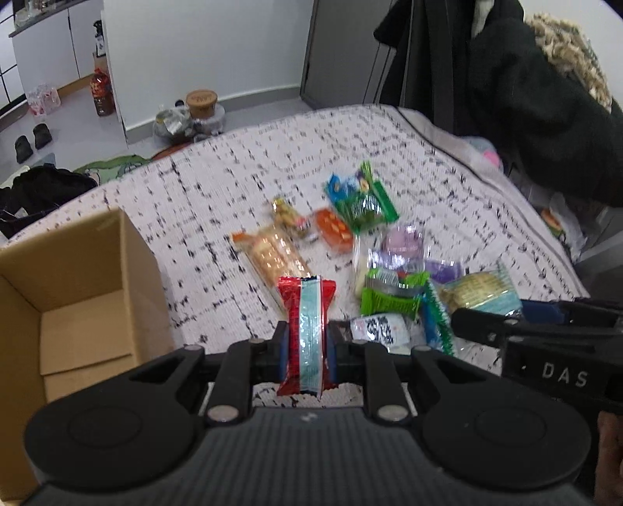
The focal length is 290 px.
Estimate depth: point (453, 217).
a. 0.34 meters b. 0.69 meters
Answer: a. 0.34 meters
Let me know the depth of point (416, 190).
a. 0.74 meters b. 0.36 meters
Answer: b. 0.36 meters
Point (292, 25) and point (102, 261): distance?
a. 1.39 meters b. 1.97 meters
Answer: a. 1.39 meters
